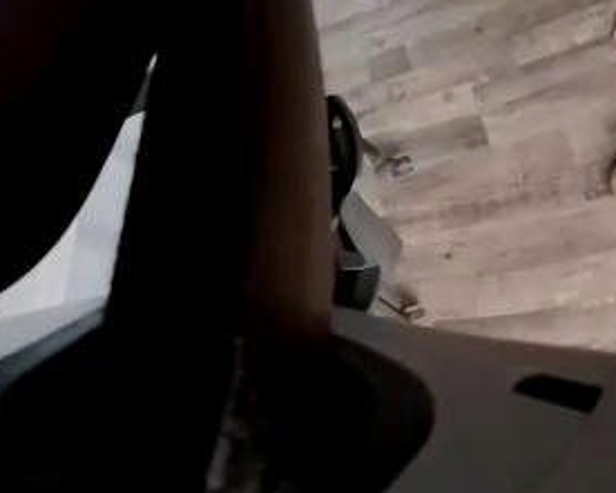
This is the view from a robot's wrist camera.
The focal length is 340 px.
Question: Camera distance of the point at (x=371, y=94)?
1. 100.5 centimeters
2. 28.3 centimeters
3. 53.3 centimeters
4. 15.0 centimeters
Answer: 1.

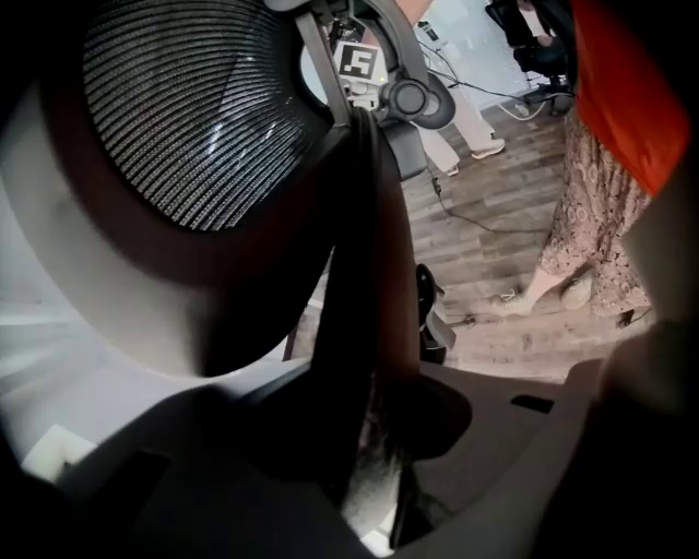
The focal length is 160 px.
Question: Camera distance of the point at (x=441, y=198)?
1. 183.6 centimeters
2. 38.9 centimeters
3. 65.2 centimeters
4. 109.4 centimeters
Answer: 4.

